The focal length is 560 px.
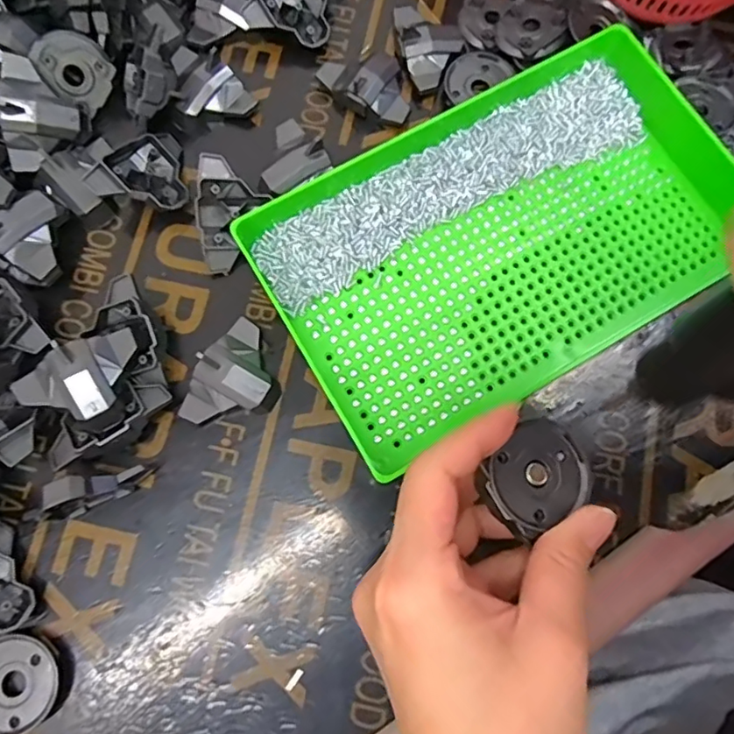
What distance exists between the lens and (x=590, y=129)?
312mm

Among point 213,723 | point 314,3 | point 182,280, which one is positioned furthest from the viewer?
point 314,3

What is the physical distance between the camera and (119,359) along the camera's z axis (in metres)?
0.276

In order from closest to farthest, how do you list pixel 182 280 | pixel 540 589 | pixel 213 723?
pixel 540 589 < pixel 213 723 < pixel 182 280

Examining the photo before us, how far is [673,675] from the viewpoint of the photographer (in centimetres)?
28.9

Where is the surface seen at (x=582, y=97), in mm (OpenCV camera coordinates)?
(123, -153, 315)

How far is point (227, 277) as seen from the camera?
0.311m

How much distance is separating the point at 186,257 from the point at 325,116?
120mm

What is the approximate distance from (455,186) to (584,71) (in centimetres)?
10.5

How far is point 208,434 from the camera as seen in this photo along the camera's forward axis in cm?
29.0

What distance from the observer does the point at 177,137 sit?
0.332m

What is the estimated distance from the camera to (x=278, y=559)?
0.904 ft

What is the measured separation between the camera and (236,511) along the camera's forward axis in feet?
0.923

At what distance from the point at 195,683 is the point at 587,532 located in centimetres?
19.4

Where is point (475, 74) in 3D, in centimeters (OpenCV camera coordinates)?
(6.5, -17.7, 33.6)

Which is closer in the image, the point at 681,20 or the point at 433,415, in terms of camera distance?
the point at 433,415

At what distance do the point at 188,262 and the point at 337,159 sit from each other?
106 millimetres

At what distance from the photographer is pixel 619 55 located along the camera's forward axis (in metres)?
0.312

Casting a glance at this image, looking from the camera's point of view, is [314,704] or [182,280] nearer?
[314,704]

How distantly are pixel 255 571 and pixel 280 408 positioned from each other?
8.2 cm

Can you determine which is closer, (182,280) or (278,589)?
(278,589)

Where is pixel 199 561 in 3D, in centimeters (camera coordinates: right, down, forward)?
(-8.3, 9.7, 27.5)

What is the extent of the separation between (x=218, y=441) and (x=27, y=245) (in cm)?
14.2
